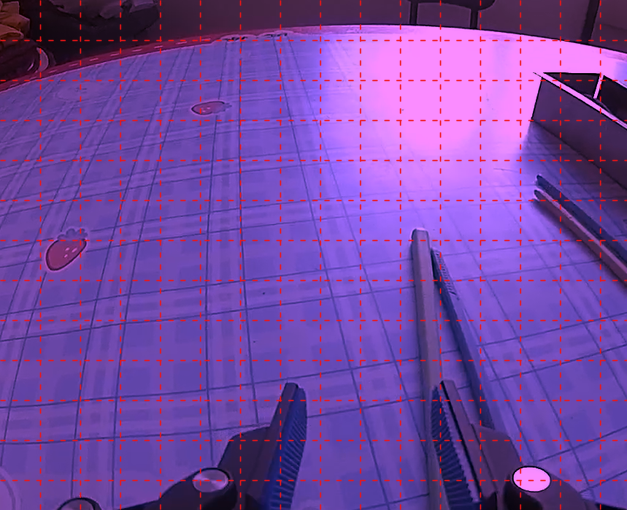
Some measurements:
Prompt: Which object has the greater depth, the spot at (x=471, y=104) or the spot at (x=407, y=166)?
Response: Looks like the spot at (x=471, y=104).

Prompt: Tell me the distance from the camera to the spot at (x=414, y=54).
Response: Its depth is about 416 millimetres.

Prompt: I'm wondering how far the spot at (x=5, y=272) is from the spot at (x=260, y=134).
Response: It comes to 176 millimetres.

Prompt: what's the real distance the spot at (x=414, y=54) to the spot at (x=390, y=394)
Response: It's about 376 millimetres.

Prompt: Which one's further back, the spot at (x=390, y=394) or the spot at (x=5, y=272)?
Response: My answer is the spot at (x=5, y=272).

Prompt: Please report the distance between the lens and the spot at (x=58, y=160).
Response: I'd estimate 277 millimetres.

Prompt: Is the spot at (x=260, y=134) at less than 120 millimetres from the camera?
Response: no

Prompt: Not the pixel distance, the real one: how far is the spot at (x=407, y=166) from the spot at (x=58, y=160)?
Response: Straight line: 238 millimetres.

